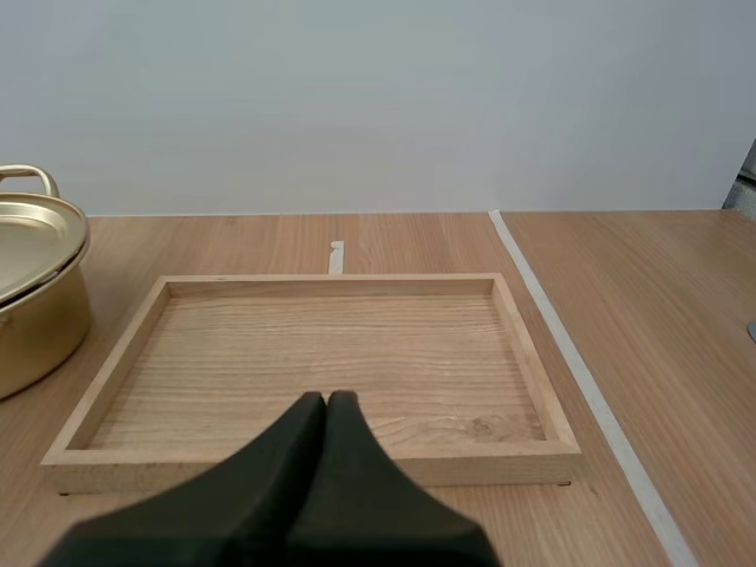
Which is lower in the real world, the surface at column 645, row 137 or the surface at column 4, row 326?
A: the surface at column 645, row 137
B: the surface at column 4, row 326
B
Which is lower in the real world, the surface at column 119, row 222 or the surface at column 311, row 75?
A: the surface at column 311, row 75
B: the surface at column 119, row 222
B
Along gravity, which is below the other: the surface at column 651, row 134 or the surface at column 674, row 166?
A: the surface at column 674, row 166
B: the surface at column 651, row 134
A
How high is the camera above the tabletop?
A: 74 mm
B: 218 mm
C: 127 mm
B
